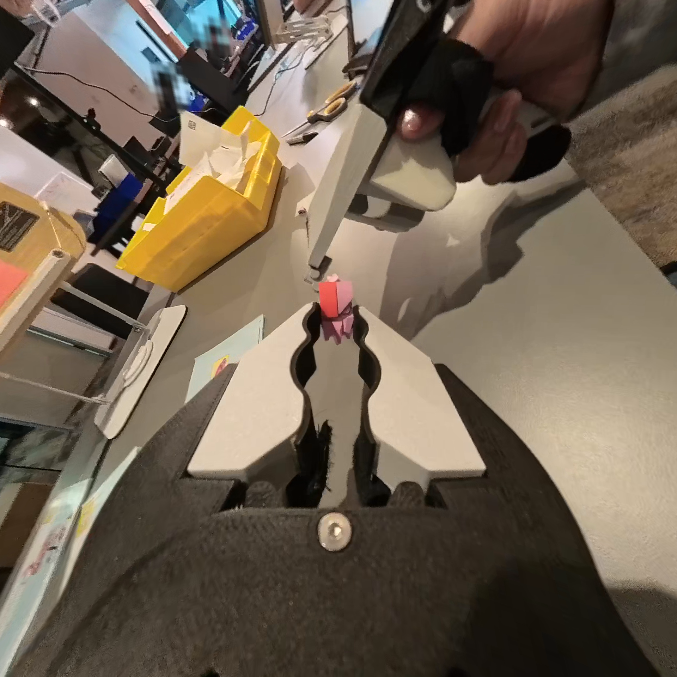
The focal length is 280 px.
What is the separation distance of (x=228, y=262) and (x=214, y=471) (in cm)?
45.7

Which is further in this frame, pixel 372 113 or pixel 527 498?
pixel 372 113

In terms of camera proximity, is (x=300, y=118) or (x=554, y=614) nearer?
(x=554, y=614)

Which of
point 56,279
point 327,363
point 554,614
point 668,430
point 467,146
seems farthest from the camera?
point 56,279

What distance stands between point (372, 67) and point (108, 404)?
1.868 ft

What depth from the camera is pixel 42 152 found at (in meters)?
4.353

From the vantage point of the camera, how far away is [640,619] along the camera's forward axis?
8.8 centimetres

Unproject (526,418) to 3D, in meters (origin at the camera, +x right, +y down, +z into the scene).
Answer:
(0.085, 0.036, 0.129)

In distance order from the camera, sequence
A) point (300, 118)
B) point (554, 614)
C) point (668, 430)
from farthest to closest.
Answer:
point (300, 118), point (668, 430), point (554, 614)

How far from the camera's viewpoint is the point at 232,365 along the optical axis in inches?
3.71

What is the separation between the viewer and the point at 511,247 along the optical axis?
17.3 centimetres

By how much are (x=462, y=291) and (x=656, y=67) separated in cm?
12.4

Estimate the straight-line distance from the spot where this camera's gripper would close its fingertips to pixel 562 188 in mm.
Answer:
155

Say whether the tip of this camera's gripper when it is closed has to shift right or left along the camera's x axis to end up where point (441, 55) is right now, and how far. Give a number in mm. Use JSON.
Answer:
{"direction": "right", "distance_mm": 39}

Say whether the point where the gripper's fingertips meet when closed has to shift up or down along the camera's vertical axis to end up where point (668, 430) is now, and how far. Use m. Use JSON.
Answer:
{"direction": "down", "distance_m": 0.048}

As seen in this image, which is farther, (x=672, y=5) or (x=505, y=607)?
(x=672, y=5)

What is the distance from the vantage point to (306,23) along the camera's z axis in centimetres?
91.0

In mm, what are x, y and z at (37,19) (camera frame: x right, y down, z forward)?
(-4674, -4954, 4412)

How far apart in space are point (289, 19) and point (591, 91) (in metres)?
2.520

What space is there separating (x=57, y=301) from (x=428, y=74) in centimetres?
314.0

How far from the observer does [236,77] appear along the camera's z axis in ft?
11.052

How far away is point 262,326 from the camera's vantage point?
0.301 metres

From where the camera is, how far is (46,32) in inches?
178.36

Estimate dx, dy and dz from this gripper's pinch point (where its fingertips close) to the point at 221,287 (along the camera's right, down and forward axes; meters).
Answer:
(-0.176, -0.062, 0.277)

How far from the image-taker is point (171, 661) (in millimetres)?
37

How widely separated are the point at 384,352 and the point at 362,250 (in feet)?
0.600

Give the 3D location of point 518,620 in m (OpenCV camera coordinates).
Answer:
(0.026, 0.041, 0.041)
